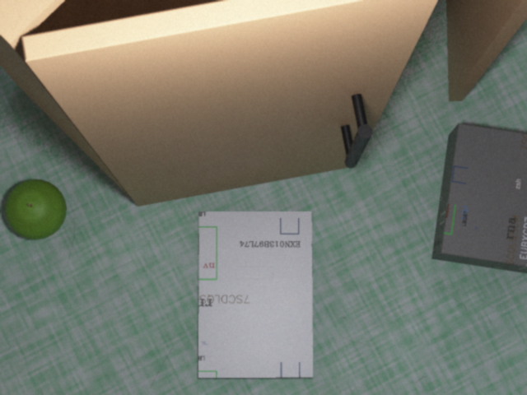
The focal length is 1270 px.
### Range to the surface at [452, 258] in metres? No need to be exact.
1.3 m

### Which one is less deep in the scene, the surface at [503, 279] or the surface at [173, 129]?
the surface at [173, 129]

### Guess how far the surface at [29, 160] is from the lens. Use metres. No need to be exact.
1.3 m

### Depth to the book at [255, 295], please. Use metres. No need to be exact.
1.3 m

### Tell me the distance from the viewpoint to the surface at [104, 339]. Use metres. No need to be exact.
1.3 m

